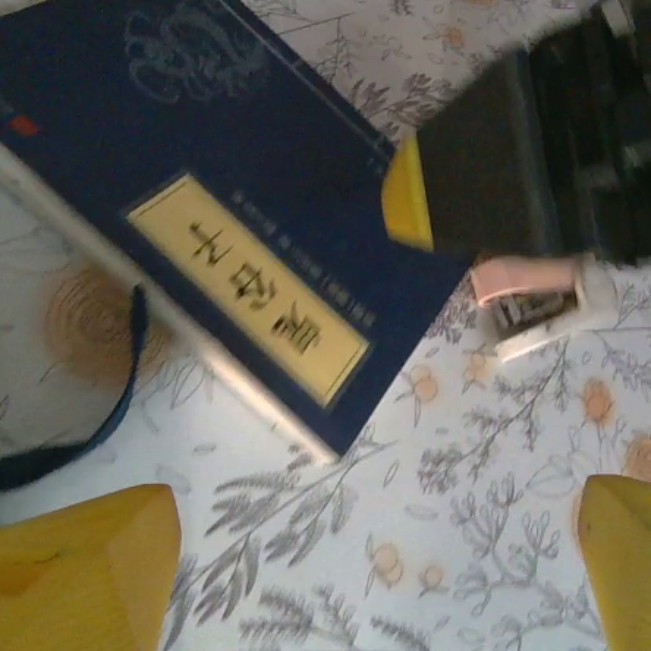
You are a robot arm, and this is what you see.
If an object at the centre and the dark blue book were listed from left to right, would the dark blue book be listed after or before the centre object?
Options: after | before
before
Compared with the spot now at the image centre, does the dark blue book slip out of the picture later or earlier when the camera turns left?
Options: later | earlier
later
